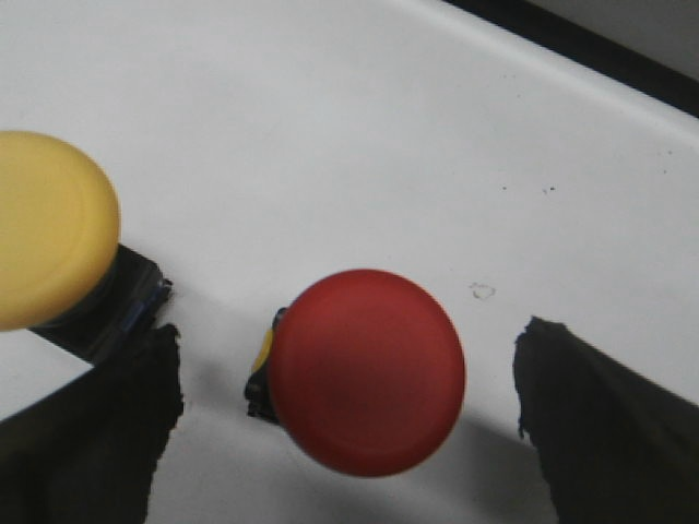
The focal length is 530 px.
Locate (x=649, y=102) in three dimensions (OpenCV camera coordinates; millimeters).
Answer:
(131, -60, 237)

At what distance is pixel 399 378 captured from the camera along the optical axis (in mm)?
101

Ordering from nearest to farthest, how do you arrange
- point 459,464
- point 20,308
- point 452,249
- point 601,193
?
1. point 20,308
2. point 459,464
3. point 452,249
4. point 601,193

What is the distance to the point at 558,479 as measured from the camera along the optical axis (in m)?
0.096

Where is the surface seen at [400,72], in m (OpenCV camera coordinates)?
(0.020, -0.067, 0.217)

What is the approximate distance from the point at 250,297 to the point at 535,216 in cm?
11.2

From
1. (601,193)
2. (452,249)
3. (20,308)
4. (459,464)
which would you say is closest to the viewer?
(20,308)

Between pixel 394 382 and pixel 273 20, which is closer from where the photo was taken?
pixel 394 382

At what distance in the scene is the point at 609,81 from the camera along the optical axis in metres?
0.237

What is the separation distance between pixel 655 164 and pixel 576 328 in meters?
0.084

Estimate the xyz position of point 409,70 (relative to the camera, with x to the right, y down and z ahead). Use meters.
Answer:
(0.024, -0.068, 0.218)

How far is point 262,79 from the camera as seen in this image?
20.5cm

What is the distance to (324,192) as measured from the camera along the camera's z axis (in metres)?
0.194

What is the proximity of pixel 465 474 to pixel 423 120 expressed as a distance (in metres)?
0.128

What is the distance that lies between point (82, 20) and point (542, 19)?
0.187 m

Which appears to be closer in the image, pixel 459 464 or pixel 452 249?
pixel 459 464

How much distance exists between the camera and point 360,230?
0.629ft

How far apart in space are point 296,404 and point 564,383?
0.047 metres

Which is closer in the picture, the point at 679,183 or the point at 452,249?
the point at 452,249

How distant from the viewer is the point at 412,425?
99 mm

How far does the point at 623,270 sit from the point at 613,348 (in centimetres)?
3.1

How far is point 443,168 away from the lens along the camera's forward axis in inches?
8.13

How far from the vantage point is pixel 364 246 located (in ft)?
0.624
